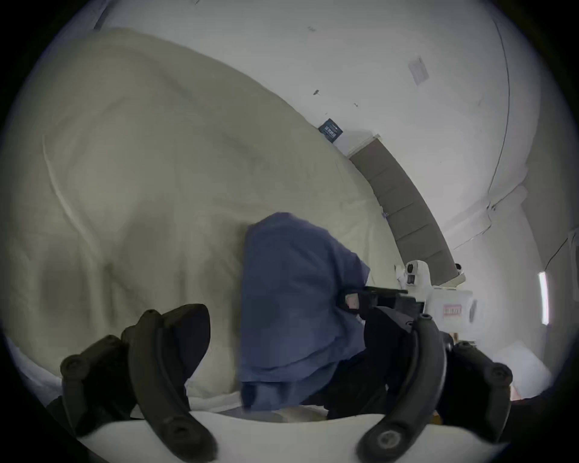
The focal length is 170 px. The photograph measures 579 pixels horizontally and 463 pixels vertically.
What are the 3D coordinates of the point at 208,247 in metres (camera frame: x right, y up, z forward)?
(-0.085, -0.016, 0.167)

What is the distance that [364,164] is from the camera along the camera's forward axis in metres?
1.151

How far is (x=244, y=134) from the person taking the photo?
0.997 ft

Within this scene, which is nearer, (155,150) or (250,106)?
(155,150)

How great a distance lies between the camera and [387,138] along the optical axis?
3.919 feet

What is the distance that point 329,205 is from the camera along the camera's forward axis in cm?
44.1

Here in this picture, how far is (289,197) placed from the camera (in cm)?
32.2

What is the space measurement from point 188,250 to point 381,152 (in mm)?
1356

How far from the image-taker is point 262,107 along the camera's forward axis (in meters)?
0.474

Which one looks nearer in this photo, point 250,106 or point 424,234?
point 250,106

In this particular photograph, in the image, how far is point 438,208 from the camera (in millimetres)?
1201

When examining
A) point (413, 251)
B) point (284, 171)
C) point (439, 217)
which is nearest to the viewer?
point (284, 171)

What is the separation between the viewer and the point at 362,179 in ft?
3.308

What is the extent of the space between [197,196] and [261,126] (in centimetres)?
30.8

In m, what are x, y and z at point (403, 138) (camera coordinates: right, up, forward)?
(1.034, 0.860, 1.187)

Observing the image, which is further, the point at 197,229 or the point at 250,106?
the point at 250,106

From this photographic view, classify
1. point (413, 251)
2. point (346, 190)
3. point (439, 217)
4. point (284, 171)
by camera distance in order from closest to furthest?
point (284, 171) → point (346, 190) → point (413, 251) → point (439, 217)

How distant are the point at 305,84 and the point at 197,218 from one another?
112.2cm

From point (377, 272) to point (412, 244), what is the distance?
498 millimetres

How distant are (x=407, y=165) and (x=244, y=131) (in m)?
1.829

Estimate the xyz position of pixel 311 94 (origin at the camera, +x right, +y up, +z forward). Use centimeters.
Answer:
(14.1, 88.9, 86.9)

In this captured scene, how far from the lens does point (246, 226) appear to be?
0.217m

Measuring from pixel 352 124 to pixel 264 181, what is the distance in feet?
3.969
